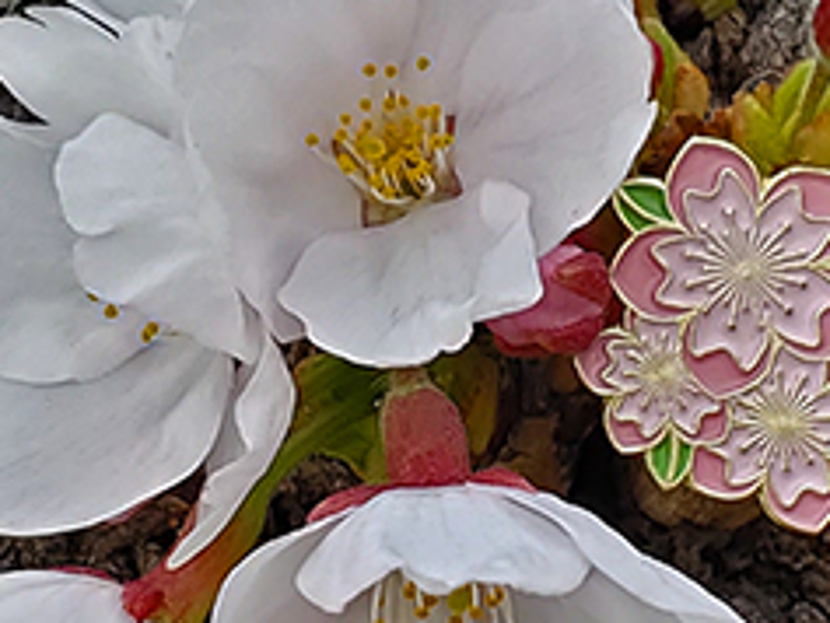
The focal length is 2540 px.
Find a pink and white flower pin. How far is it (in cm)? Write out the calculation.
Position in the image: (747, 337)
Edges: (702, 141), (789, 526)
Apparent size = sqrt((789 - 702)**2 + (526 - 141)**2) = 395 px
Real size ~ 2.7 cm
Depth = focal length * real size / apparent size = 2540 * 2.7 / 395 = 17.4 cm
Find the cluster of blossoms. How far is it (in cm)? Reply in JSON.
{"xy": [295, 323], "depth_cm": 16.2}
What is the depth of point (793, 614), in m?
0.195
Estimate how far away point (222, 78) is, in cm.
15.7
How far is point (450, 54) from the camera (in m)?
0.164
